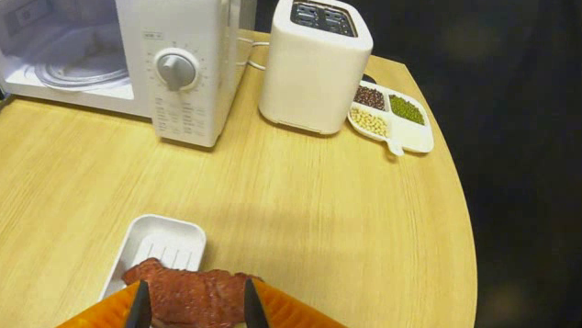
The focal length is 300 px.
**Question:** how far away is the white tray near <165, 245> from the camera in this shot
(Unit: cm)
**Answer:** around 27.2 cm

